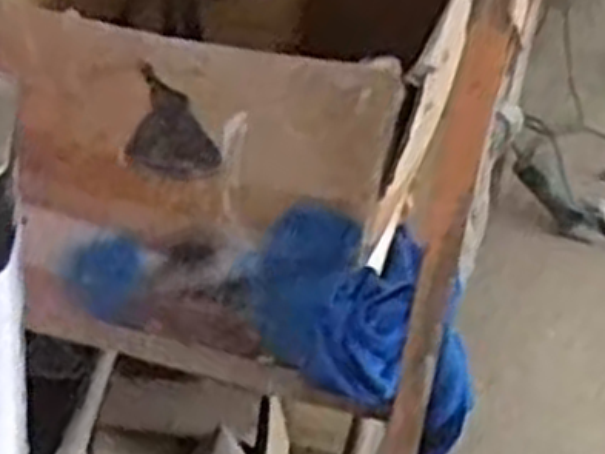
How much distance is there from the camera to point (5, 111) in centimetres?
61.0

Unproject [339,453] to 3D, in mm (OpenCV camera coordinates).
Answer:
(47, 288, 1515)

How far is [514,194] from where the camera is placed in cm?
245.5

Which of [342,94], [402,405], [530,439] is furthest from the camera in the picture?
[530,439]

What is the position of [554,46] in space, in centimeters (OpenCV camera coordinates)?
(59.5, -42.4, 288.4)

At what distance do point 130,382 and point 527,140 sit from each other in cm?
135.5

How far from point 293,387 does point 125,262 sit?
18.0 cm

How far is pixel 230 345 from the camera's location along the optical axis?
1.033 meters

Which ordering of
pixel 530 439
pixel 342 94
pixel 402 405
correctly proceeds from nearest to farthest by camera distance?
pixel 342 94, pixel 402 405, pixel 530 439

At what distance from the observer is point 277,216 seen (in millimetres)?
960

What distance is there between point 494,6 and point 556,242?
165.5 cm

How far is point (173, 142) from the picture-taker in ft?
3.055

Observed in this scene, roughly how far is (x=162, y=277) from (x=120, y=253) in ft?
0.135

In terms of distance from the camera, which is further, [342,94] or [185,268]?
[185,268]

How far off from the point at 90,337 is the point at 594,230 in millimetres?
1639

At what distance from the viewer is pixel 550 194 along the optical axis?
2.450 meters

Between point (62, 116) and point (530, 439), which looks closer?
point (62, 116)

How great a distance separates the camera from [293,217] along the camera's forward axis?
0.962m

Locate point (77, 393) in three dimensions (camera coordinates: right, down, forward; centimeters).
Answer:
(-24.5, 18.1, 128.7)

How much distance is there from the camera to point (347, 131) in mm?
917

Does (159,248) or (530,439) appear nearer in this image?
(159,248)

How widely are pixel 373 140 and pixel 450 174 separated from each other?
6.8 cm

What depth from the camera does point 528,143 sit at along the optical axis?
2.458 metres
